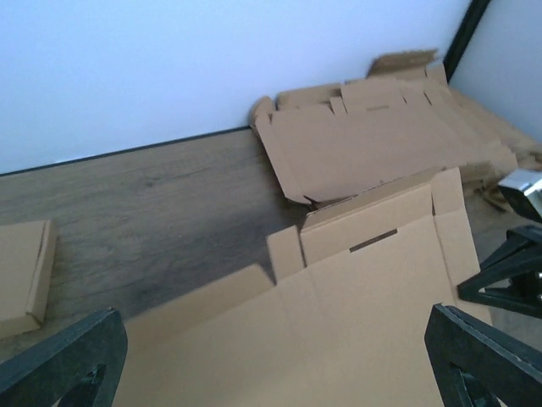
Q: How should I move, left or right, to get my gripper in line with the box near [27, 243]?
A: left
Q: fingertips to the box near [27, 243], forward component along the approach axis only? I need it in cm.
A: 26.5
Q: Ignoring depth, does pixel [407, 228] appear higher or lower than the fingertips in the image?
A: higher
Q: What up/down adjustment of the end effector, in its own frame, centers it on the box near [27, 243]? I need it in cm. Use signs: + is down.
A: 13.3
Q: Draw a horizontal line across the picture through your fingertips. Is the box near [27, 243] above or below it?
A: above
